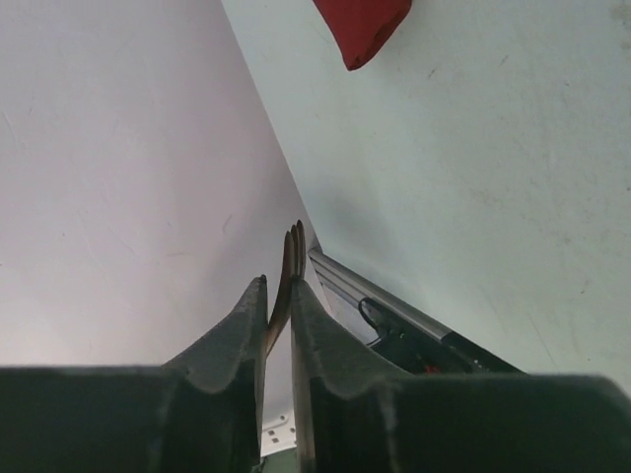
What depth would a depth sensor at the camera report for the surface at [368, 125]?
398 millimetres.

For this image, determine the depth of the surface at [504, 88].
250 millimetres.

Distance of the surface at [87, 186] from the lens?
621 millimetres.

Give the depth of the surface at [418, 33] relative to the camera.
287 millimetres.

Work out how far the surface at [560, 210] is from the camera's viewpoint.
258 millimetres.

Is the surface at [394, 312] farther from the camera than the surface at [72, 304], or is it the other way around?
The surface at [72, 304].

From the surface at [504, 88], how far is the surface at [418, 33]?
73 millimetres.

